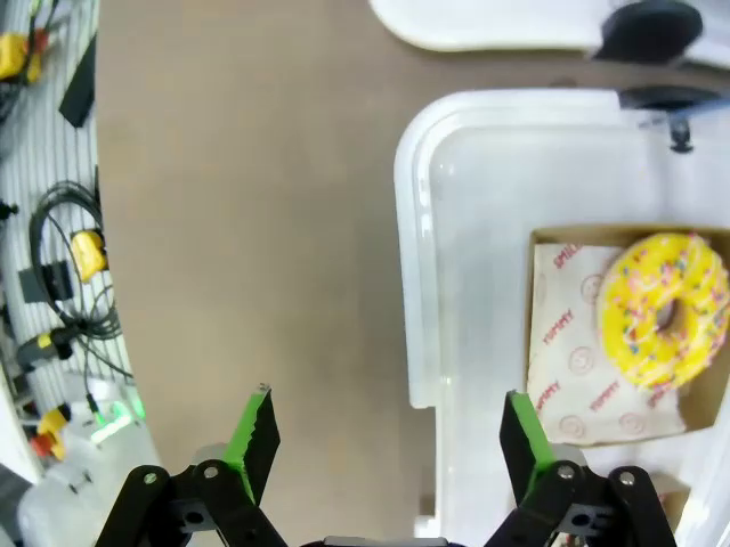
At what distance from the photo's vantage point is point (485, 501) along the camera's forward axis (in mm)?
268

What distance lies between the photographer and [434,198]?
8.60 inches

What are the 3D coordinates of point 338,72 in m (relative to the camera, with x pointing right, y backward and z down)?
(-0.017, -0.232, -0.129)

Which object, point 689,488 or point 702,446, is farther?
point 702,446

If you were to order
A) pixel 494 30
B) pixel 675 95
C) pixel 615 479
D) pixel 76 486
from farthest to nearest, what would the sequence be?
pixel 76 486, pixel 494 30, pixel 675 95, pixel 615 479

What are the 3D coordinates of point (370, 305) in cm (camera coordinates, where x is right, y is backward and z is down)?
(0.3, -26.2, 1.5)

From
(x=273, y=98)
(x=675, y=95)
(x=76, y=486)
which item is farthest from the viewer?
(x=76, y=486)

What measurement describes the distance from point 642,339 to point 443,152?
5.99 inches

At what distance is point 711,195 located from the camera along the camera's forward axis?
0.612 ft

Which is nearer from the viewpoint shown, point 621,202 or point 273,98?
point 621,202

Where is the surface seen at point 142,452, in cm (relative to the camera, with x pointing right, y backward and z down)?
(-31.9, -49.4, 24.3)

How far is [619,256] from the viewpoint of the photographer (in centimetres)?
21.0

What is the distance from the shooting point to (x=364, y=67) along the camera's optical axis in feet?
0.748

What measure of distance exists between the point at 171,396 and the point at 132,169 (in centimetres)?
19.2

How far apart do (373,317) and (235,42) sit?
21.1cm

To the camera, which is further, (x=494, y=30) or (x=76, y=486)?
(x=76, y=486)

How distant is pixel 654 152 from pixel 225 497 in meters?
0.257

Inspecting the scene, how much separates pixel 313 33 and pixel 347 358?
0.706ft

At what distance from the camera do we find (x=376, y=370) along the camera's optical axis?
27.1 centimetres

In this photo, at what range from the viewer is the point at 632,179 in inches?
7.77

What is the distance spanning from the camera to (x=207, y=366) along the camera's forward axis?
0.305m

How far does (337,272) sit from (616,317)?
0.557 feet

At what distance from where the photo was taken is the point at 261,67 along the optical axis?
24.2 centimetres
